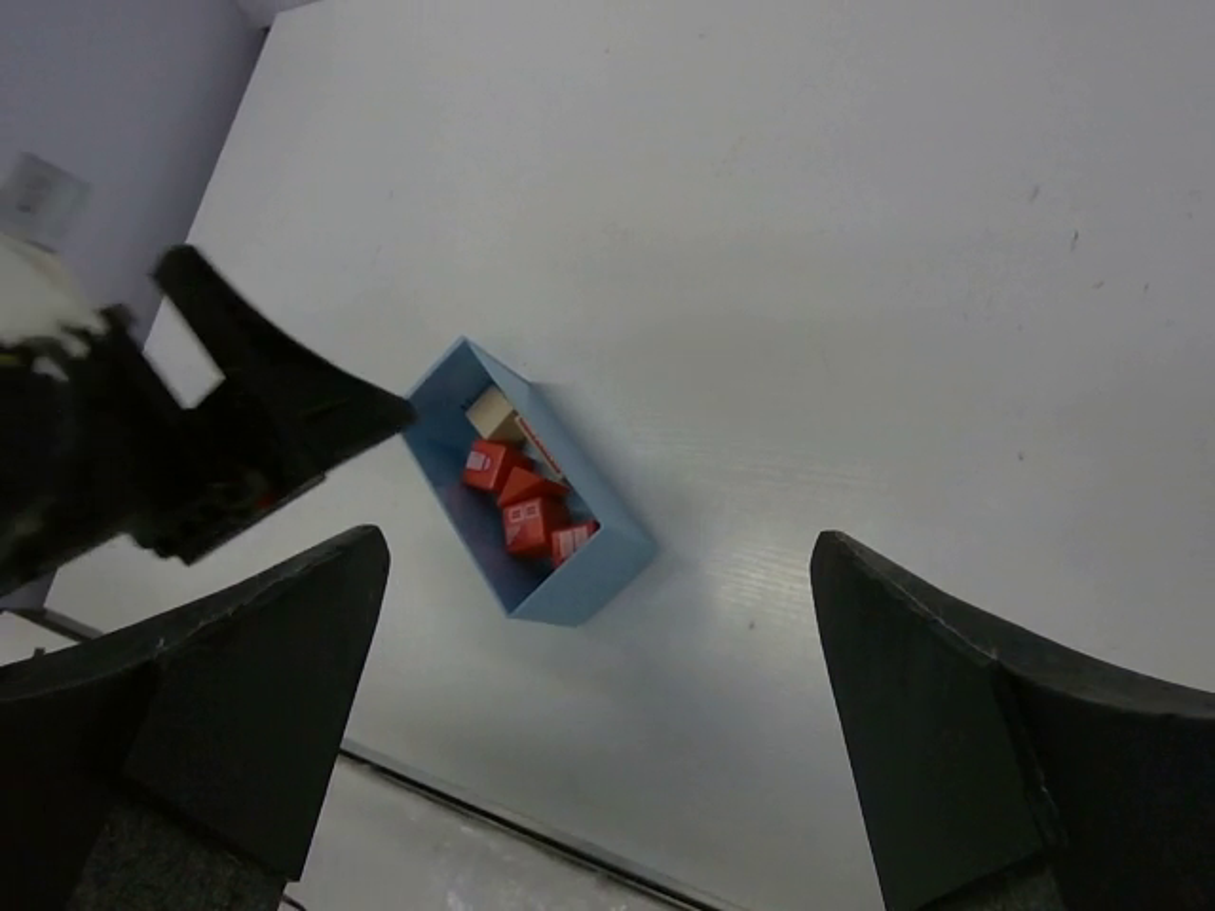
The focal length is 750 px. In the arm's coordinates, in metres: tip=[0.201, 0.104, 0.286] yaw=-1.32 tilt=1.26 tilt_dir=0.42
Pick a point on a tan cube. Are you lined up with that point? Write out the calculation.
Tan cube: at (490, 412)
Where the gripper would land if lowered straight down: (862, 650)
Gap right in the picture ≈ -0.215 m
Gap up in the picture ≈ 0.155 m
Picture right, in the arm's axes = (cos(yaw), sin(yaw)) = (cos(-1.32), sin(-1.32)) = (0.248, -0.969)
Picture up, in the arm's axes = (-sin(yaw), cos(yaw)) = (0.969, 0.248)
Move = gap right × picture right + gap up × picture up = -0.215 × (0.248, -0.969) + 0.155 × (0.969, 0.248) = (0.097, 0.247) m
New position = tip + move = (0.201, 0.104) + (0.097, 0.247) = (0.298, 0.351) m
Distance to move = √(0.097² + 0.247²) = 0.265 m
Lined up (within 0.02 m)? 0.265 ≥ 0.02, so no
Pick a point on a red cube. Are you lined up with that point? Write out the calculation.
Red cube: at (528, 522)
Where the gripper would land if lowered straight down: (862, 650)
Gap right in the picture ≈ -0.180 m
Gap up in the picture ≈ 0.077 m
Picture right, in the arm's axes = (cos(yaw), sin(yaw)) = (cos(-1.32), sin(-1.32)) = (0.248, -0.969)
Picture up, in the arm's axes = (-sin(yaw), cos(yaw)) = (0.969, 0.248)
Move = gap right × picture right + gap up × picture up = -0.180 × (0.248, -0.969) + 0.077 × (0.969, 0.248) = (0.030, 0.194) m
New position = tip + move = (0.201, 0.104) + (0.030, 0.194) = (0.231, 0.298) m
Distance to move = √(0.030² + 0.194²) = 0.196 m
Lined up (within 0.02 m)? 0.196 ≥ 0.02, so no
